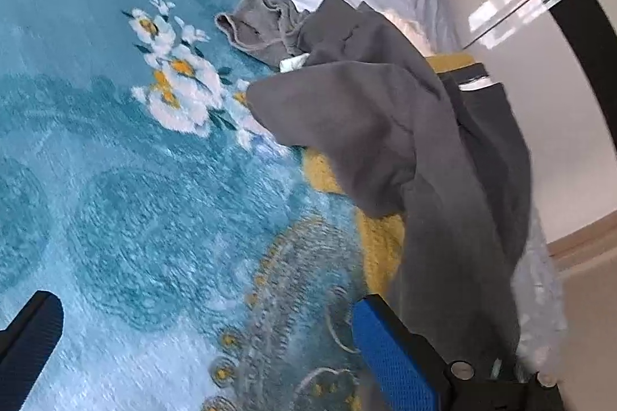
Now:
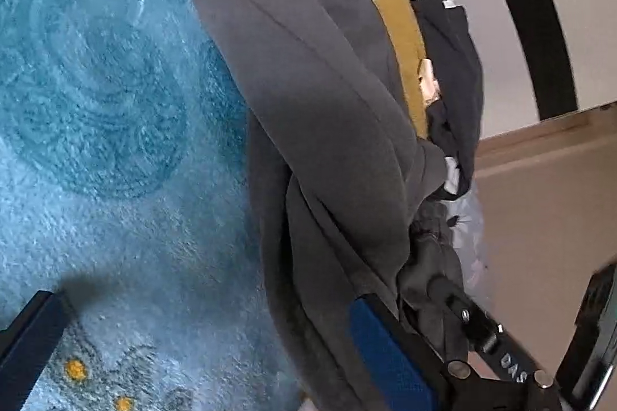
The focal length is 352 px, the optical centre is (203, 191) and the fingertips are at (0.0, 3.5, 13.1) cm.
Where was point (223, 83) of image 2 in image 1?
[103, 212]
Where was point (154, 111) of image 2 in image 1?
[16, 234]
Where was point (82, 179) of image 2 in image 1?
out of view
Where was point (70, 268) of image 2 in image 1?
out of view
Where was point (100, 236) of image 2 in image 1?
out of view
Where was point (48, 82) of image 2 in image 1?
out of view
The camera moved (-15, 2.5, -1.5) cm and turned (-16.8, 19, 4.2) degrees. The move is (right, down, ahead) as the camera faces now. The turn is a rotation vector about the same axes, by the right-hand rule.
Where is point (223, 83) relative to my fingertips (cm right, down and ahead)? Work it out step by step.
Same point in image 1: (103, 212)
Lens distortion: small
Without the rotation = (103, 212) rotated by (16.8, -19, -4.2) degrees = (-50, 115)
Parallax in x = -50 - 223 = -273 px
Pixels from centre = -50 - 203 = -253 px
Depth = (focal length * move right - pixels from centre * move ahead) / parallax = (352 * (-15) - (-253) * (-1.5)) / (-273) = (-5280 - 379.5) / (-273) = -5659.5 / (-273) = 20.7 cm
Right of the camera: about 1.2 cm
Down from the camera: about -6.6 cm
Offset = (right, down, depth) - fingertips = (1.2, -6.6, 20.7) - (0.0, 3.5, 13.1) = (1.2, -10.1, 7.6) cm
Would closing now pinch that exact spot? no
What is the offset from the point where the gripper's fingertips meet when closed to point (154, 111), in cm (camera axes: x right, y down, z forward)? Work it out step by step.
Same point in image 1: (16, 234)
Lens distortion: too large to triangulate
Depth: about 16.3 cm
Right of the camera = (x - centre x) * depth / focal length = (154 - 203) * 16.3 / 352 = -2.3 cm
Down from the camera = (y - centre y) * depth / focal length = (111 - 191) * 16.3 / 352 = -3.7 cm
Offset = (right, down, depth) - fingertips = (-2.3, -3.7, 16.3) - (0.0, 3.5, 13.1) = (-2.3, -7.2, 3.2) cm
Would closing now pinch that exact spot? no
